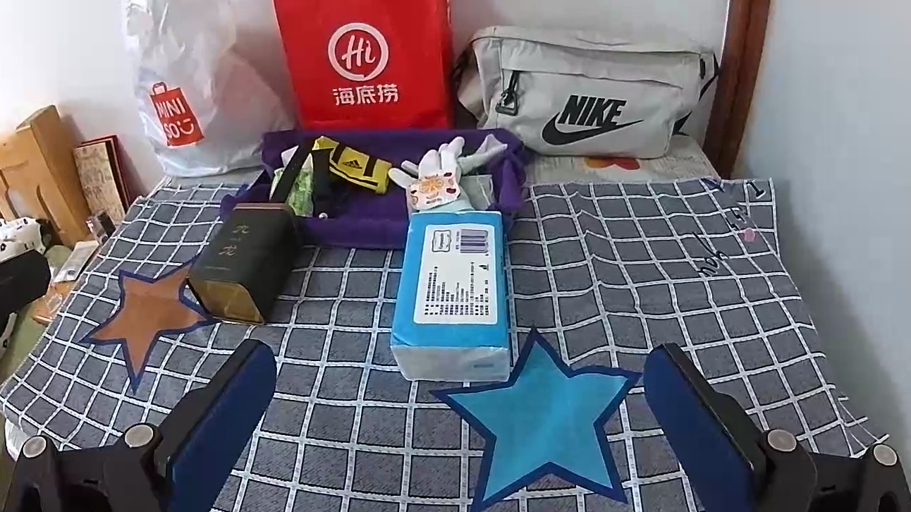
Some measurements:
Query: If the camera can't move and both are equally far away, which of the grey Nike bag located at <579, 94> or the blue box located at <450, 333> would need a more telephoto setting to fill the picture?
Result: The blue box
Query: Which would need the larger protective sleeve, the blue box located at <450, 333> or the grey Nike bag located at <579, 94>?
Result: The grey Nike bag
